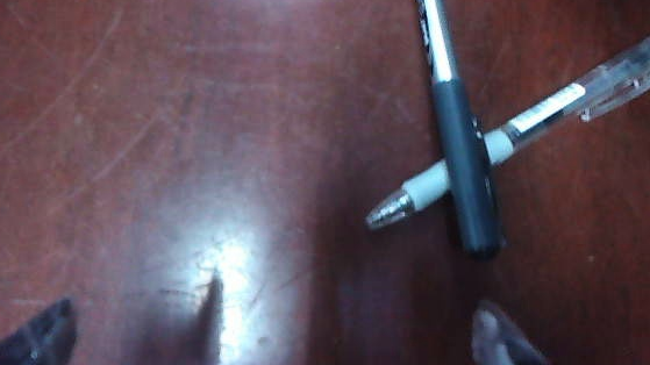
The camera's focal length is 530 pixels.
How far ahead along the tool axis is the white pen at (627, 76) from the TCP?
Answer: 4.4 inches from the fingertips.
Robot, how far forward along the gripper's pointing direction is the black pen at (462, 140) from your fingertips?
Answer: That'd be 3.3 inches.
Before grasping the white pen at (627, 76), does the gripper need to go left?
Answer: no
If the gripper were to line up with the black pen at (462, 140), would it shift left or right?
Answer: My answer: right.
